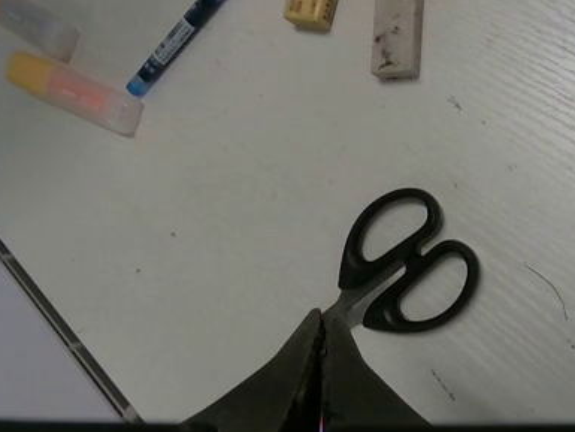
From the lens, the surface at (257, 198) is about 317 millimeters away.
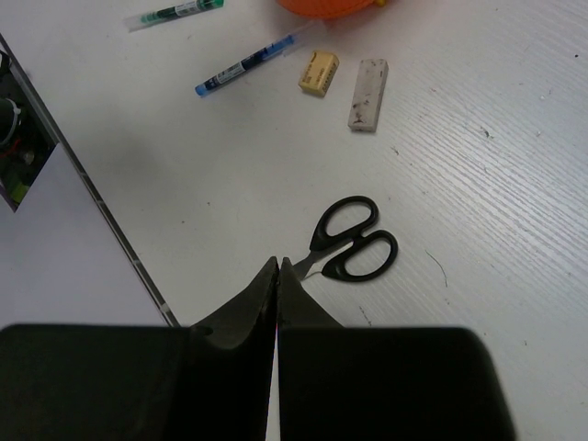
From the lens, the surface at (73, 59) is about 478 millimeters away.
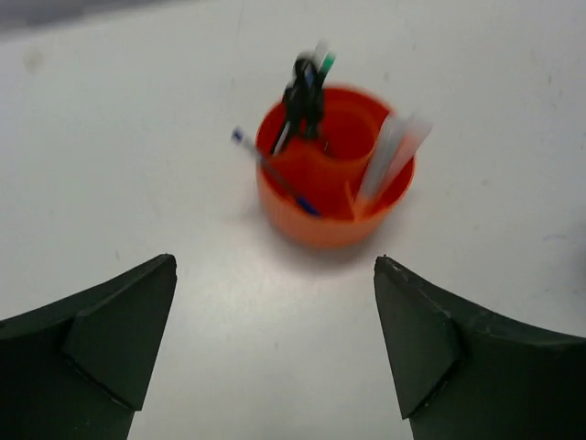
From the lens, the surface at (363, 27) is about 525 millimeters away.
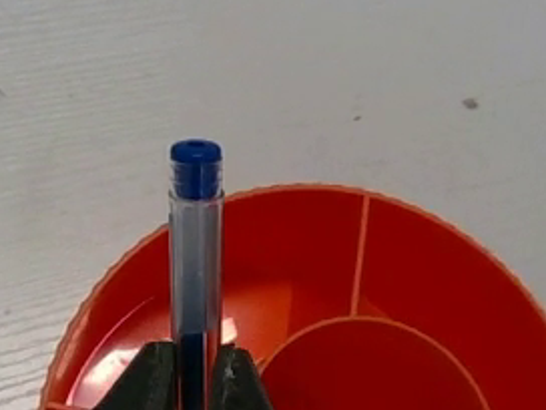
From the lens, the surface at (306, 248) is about 222 millimeters away.
